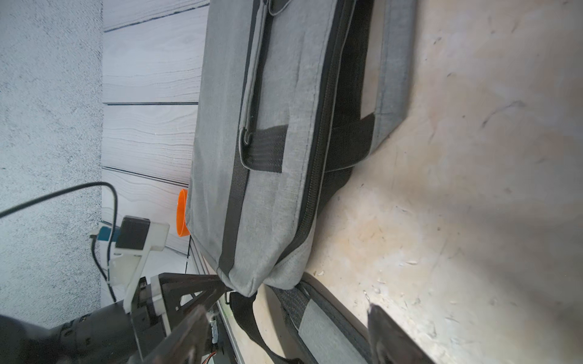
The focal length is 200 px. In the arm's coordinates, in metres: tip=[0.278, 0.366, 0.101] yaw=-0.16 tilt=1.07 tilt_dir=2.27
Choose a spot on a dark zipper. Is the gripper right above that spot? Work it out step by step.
Dark zipper: at (315, 163)
Going straight down, the gripper lands at: (387, 278)
Gap right in the picture ≈ -0.017 m
Gap up in the picture ≈ 0.073 m
Picture right, in the arm's axes = (cos(yaw), sin(yaw)) = (cos(-0.16), sin(-0.16)) = (0.987, -0.159)
Picture up, in the arm's axes = (-sin(yaw), cos(yaw)) = (0.159, 0.987)
Move = gap right · picture right + gap up · picture up = -0.017 · (0.987, -0.159) + 0.073 · (0.159, 0.987) = (-0.005, 0.075) m
Target = tip + move = (0.278, 0.366) + (-0.005, 0.075) = (0.273, 0.441) m
Length of the move = √((-0.005)² + 0.075²) = 0.075 m
Lined up (within 0.02 m)? 0.075 ≥ 0.02, so no
